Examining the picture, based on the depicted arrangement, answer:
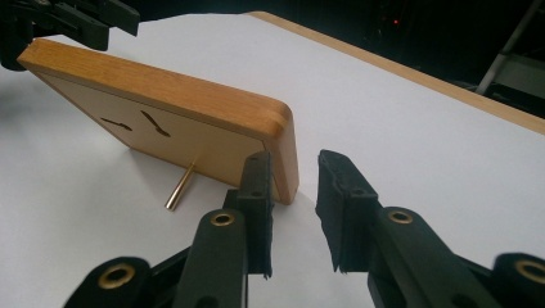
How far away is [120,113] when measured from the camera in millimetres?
183

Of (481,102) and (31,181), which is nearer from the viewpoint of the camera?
(31,181)

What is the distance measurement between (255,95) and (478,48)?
1.903 metres

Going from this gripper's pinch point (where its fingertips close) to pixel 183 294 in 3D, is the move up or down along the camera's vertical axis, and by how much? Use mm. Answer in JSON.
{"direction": "down", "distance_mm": 17}

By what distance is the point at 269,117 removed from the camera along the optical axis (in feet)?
0.422

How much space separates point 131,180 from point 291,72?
10.74 inches

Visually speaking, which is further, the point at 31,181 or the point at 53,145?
the point at 53,145

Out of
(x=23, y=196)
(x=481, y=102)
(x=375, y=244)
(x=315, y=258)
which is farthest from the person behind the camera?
(x=481, y=102)

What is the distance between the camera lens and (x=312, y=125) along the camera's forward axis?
0.321 metres

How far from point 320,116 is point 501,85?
1.581 meters

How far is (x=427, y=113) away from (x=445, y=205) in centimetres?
15.4

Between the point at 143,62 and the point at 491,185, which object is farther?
the point at 143,62

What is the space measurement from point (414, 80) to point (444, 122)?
127 mm

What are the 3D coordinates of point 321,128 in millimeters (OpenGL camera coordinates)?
(57, 28, -317)

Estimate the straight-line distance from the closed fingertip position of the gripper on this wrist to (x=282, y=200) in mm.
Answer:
117

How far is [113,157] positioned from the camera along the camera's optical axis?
0.858 ft

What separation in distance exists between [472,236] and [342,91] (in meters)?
0.231

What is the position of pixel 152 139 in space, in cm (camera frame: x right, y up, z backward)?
(-9.1, 1.1, -21.2)

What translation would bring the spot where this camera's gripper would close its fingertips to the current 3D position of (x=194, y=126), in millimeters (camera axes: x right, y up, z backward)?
(-51, 22, -41)

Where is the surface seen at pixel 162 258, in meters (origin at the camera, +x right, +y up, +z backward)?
(-0.076, -0.073, -0.192)

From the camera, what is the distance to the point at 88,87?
16.3cm

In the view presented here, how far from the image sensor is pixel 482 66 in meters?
1.572

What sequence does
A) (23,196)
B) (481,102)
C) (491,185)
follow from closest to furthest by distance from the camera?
1. (23,196)
2. (491,185)
3. (481,102)

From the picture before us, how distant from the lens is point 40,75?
0.567 ft

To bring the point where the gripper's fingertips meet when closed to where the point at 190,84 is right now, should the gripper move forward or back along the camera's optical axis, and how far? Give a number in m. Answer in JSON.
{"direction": "forward", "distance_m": 0.028}

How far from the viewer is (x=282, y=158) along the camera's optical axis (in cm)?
14.8

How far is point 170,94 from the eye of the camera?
0.140 m
